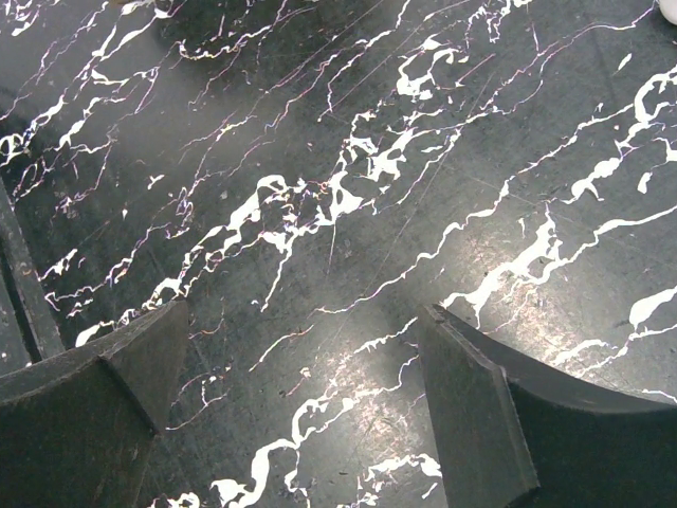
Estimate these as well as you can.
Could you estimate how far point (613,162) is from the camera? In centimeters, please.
24.9 cm
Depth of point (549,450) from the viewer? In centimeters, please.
6.5 cm
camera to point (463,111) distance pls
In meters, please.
0.278 m
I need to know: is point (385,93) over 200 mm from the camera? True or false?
True
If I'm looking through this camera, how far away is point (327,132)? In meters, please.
0.303 m
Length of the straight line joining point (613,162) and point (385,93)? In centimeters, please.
13.6 cm
